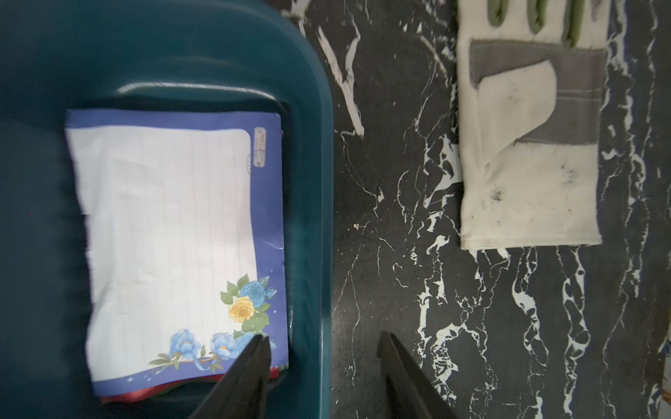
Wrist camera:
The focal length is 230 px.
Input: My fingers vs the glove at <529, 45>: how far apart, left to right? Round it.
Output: 17 centimeters right
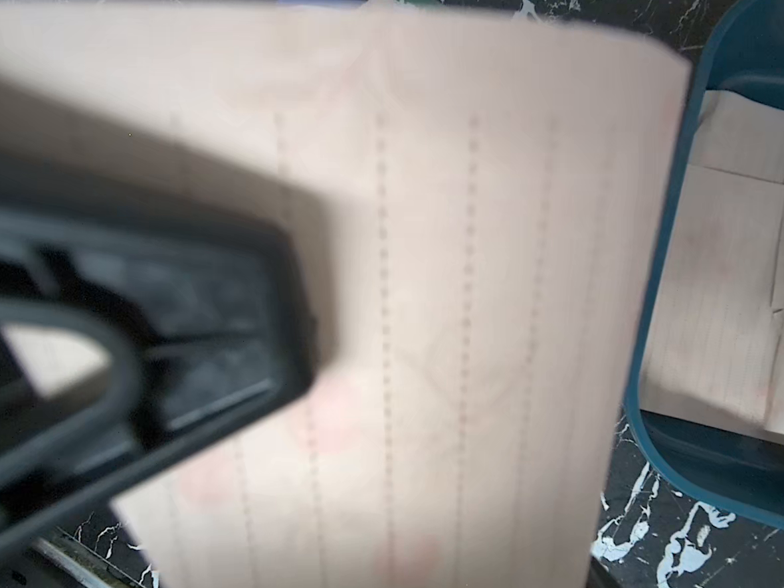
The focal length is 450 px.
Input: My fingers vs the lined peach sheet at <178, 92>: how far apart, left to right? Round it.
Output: 2 centimeters left
